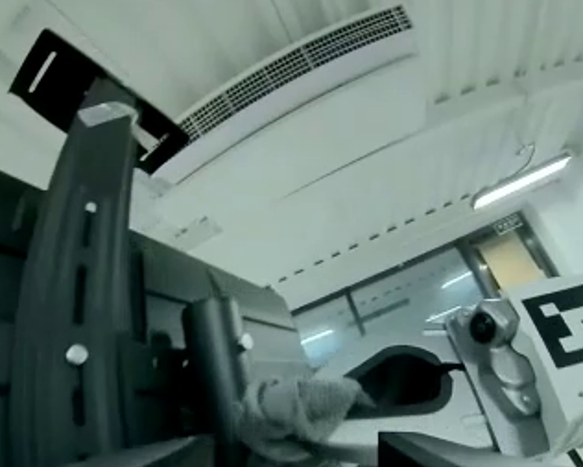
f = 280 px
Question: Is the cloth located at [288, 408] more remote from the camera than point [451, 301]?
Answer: nope

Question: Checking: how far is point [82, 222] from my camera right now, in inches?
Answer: 7.4 in

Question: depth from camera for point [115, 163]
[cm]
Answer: 25.5 cm

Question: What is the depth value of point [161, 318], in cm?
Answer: 31.1 cm

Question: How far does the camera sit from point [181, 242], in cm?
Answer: 230.1 cm

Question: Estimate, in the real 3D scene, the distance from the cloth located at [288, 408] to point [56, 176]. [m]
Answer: 0.238 m

